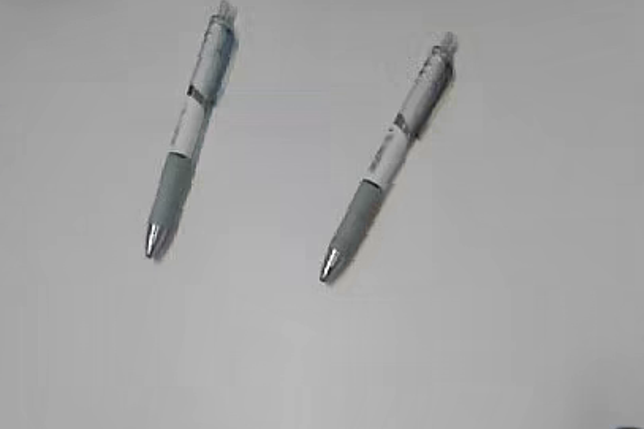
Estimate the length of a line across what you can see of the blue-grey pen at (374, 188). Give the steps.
True span ~ 14.8 cm
Edge pixels: (324, 283), (455, 38)
Span in the image = sqrt((455 - 324)**2 + (283 - 38)**2) = 278 px
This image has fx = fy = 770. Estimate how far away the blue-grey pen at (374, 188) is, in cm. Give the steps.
Distance from the camera = focal length * true span / span in the image = 770 * 14.8 / 278 = 41.0 cm
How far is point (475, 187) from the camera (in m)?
0.39
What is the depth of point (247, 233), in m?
0.39
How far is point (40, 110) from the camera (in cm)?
41.9
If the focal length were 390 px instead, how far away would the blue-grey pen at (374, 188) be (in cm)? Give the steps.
Distance from the camera = focal length * true span / span in the image = 390 * 14.8 / 278 = 20.8 cm
